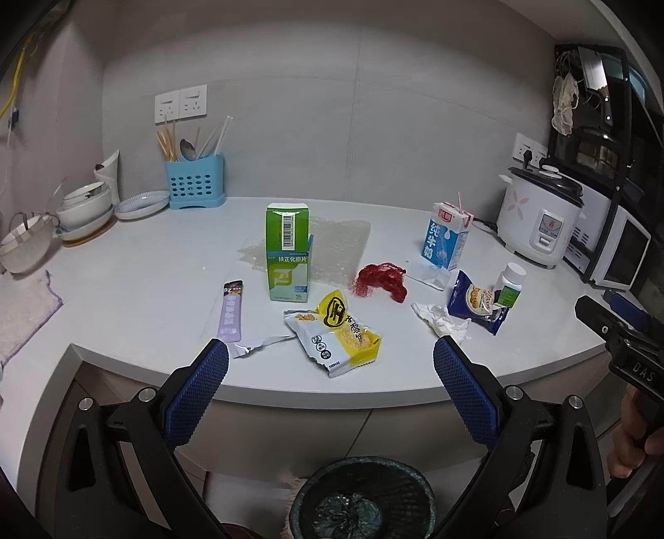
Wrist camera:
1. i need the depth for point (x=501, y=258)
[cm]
Approximately 50.2 cm.
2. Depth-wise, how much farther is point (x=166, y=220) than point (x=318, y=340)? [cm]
By about 27.1 cm.
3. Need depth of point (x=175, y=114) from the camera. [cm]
Roughly 50.1 cm.
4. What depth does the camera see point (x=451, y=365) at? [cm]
Somewhere near 9.0 cm.
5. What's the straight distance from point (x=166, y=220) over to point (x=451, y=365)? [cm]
Estimated: 63.1 cm.
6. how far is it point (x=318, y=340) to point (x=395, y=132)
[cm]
Around 56.9 cm, point to point.
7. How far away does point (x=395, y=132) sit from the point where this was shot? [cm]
Estimated at 57.2 cm.
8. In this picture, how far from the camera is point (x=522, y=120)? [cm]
It's about 51.3 cm away.
